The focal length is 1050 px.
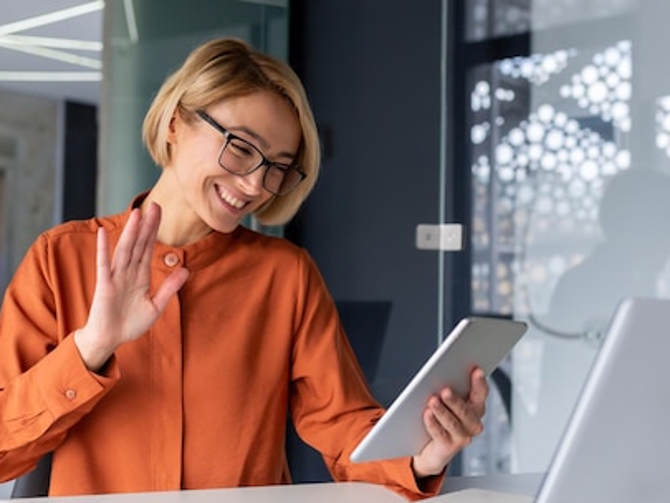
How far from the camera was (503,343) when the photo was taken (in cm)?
133

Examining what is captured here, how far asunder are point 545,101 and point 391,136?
74cm

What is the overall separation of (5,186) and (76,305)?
8.28 metres

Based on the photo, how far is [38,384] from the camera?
1.41 metres

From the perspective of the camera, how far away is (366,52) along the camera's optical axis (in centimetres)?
412

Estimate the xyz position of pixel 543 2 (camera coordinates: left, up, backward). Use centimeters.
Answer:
(-68, 81, -346)

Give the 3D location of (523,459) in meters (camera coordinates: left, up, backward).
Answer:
(-0.61, -0.67, -3.39)

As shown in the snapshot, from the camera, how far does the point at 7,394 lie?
1.47 m

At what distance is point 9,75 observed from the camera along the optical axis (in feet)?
28.9

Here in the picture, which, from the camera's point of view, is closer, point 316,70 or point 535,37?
point 535,37

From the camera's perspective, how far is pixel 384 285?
13.1ft

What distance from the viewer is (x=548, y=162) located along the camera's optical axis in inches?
134

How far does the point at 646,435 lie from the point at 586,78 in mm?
2635

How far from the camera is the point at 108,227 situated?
175cm

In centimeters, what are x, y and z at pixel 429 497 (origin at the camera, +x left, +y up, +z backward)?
(-13, -33, -140)

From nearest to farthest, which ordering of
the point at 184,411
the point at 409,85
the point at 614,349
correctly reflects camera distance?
the point at 614,349 < the point at 184,411 < the point at 409,85

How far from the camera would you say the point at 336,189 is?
13.6 feet

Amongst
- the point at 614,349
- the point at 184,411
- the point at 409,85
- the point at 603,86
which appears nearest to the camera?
the point at 614,349

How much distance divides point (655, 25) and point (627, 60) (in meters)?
0.13

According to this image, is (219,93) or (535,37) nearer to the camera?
(219,93)

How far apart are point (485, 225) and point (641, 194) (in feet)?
1.75

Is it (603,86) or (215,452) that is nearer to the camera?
(215,452)

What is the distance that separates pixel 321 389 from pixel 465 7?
2.17 m
